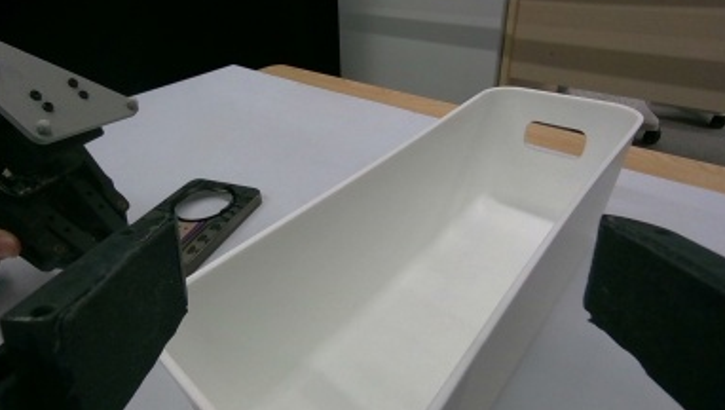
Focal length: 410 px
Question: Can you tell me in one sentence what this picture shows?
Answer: A robot gripper's dark jaws are held apart near a long, empty white bin on a white-topped table, with a dark flat object with a round hole lying beside it.

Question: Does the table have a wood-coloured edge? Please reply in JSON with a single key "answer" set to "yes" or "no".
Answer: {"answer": "yes"}

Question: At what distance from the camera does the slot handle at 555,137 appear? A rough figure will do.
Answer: about 46 cm

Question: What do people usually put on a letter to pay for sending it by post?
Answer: A postage stamp

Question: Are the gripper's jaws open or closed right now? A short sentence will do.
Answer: The gripper is open.

